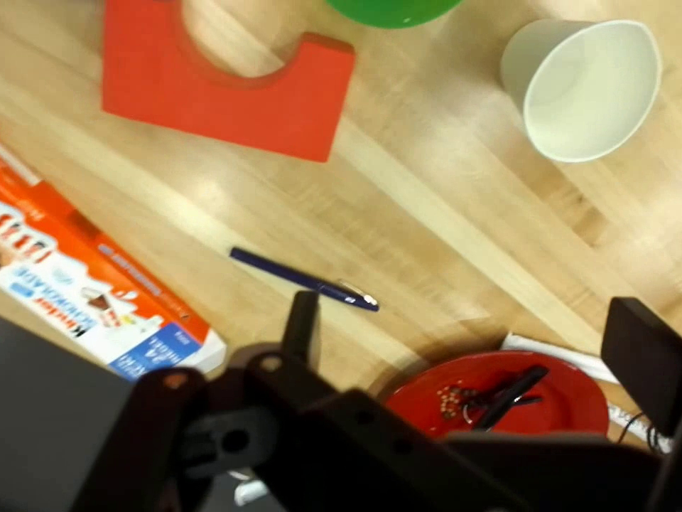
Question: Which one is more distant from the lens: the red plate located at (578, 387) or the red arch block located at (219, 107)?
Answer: The red plate is farther.

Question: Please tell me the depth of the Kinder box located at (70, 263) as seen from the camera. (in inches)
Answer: Depth: 16.9 in.

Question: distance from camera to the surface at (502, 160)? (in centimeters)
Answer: That's 41.0 cm.

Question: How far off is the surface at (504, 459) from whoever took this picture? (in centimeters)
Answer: Approximately 8.8 cm.

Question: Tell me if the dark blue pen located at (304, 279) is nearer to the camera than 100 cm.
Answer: Yes

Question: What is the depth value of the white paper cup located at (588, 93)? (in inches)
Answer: Roughly 13.3 in from the viewpoint.

